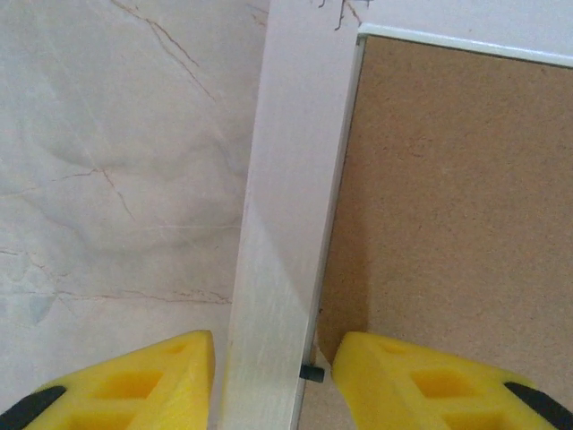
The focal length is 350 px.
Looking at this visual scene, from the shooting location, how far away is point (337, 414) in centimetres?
9.7

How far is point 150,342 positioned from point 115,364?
0.036m

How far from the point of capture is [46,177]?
9.6cm

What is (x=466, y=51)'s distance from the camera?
0.076 m

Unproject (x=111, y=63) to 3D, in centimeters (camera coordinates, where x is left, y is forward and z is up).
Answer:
(4.4, 9.0, 4.0)

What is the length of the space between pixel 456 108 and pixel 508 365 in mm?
74

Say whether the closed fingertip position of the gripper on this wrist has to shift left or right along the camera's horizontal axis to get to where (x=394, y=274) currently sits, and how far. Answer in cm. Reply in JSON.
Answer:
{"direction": "right", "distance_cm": 2.8}

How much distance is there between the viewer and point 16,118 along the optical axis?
0.303 feet

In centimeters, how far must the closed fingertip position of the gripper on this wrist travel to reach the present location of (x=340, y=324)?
1.6

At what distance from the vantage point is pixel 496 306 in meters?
0.095

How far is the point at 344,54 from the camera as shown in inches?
2.70

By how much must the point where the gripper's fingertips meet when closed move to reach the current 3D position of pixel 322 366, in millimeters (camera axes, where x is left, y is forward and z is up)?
(-10, 0, -5)

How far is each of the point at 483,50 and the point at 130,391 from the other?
105 millimetres

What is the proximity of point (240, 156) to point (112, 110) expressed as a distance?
0.118ft

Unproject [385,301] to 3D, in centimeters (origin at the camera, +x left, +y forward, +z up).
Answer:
(-2.7, 9.0, -2.2)

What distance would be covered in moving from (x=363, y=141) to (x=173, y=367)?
0.063 m

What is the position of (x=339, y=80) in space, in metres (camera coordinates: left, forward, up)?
(-0.012, 0.070, 0.027)

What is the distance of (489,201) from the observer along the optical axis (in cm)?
8.7

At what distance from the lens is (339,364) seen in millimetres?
89

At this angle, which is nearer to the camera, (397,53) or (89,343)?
(397,53)

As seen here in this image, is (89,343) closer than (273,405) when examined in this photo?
No

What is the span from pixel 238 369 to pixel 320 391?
2.7 centimetres

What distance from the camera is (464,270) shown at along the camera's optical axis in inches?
3.59
